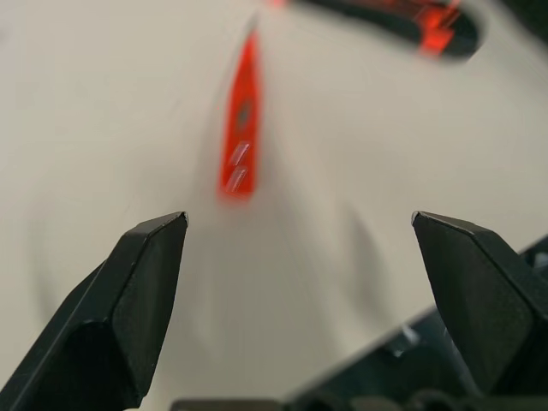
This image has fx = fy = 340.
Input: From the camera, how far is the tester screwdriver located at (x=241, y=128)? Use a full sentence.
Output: Measured from the camera, the tester screwdriver located at (x=241, y=128) is 17.3 cm away.
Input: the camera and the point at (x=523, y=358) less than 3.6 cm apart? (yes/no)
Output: no
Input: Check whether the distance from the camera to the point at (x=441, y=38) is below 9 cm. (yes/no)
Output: no
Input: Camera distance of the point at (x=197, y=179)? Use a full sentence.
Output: Relative to the camera, the point at (x=197, y=179) sits at a depth of 16.2 cm.
